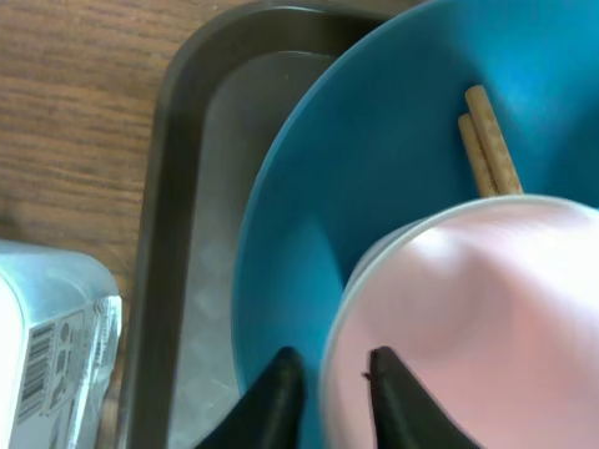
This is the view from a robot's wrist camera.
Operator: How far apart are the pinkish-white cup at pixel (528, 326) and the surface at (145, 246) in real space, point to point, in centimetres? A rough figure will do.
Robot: Approx. 14 centimetres.
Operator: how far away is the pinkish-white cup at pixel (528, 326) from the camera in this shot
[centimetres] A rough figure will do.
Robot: Approx. 11 centimetres.
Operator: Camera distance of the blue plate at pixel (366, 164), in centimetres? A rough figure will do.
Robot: Approx. 15 centimetres.
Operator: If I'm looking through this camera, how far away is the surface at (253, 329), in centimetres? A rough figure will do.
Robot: Approx. 12 centimetres.
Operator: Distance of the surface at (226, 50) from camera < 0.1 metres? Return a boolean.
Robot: False
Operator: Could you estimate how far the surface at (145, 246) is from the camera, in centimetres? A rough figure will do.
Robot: Approx. 16 centimetres.
